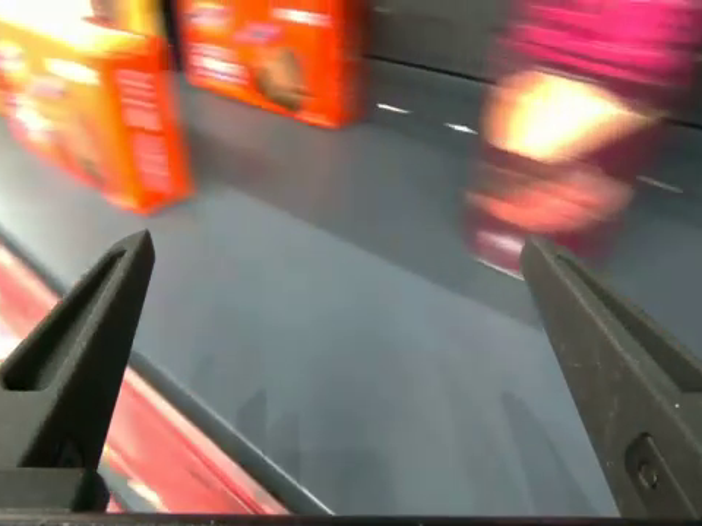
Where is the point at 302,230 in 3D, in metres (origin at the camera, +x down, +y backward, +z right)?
(-0.020, -0.288, -0.030)

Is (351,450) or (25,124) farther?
(25,124)

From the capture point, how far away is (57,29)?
0.254m

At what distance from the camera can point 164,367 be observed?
0.215 m

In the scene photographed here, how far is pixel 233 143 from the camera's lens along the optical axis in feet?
1.223

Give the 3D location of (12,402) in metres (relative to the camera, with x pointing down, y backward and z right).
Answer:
(0.021, -0.068, -0.052)

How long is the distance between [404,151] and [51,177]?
0.261 m

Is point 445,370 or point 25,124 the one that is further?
point 25,124

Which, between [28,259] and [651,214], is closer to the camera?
[28,259]

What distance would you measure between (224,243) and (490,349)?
0.511 ft

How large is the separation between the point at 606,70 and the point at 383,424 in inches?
6.64

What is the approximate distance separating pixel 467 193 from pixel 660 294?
0.409 ft

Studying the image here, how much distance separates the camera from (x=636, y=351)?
0.090 metres

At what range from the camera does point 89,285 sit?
95 mm

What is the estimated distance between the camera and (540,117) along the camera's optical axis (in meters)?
0.219

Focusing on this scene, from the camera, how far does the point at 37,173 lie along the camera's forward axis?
1.049 ft

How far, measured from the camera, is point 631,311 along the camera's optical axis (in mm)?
98

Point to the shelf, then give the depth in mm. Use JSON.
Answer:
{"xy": [323, 380], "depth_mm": 213}
